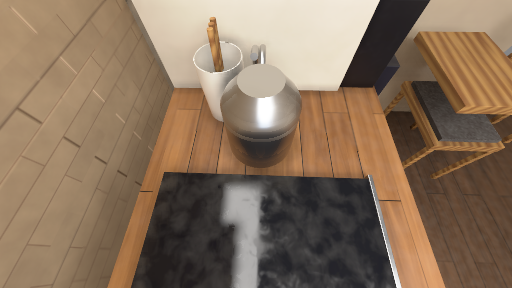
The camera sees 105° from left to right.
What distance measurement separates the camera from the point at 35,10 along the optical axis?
0.700 meters

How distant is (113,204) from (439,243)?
6.697 feet

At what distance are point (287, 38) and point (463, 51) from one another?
3.394 ft

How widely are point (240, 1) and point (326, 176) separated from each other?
54.4cm

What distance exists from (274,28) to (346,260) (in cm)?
64.4

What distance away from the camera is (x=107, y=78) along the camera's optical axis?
1030 mm

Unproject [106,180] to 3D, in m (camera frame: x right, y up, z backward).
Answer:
(-0.784, -0.191, -1.043)

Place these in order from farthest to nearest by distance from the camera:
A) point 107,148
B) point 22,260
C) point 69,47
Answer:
1. point 107,148
2. point 69,47
3. point 22,260

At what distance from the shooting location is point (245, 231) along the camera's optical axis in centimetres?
50.8

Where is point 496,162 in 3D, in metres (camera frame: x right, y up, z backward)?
(1.937, -0.149, -1.602)

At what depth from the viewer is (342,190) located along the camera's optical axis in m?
0.558

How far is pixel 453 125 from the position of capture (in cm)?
113.7

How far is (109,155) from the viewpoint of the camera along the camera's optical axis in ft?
3.473

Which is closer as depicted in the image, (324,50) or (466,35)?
(324,50)

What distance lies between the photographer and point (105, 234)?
104.7cm

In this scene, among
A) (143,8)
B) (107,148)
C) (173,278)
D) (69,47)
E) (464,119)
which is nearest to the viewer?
(173,278)

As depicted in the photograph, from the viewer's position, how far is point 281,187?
1.851 ft

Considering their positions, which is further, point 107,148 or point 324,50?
point 107,148

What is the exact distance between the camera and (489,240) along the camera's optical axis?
52.12 inches

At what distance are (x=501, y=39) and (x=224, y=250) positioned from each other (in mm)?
2010

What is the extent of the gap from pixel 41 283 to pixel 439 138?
6.384 feet

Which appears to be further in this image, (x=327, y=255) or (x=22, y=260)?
(x=22, y=260)

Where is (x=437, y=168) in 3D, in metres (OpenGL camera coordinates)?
(1.444, -0.195, -1.583)
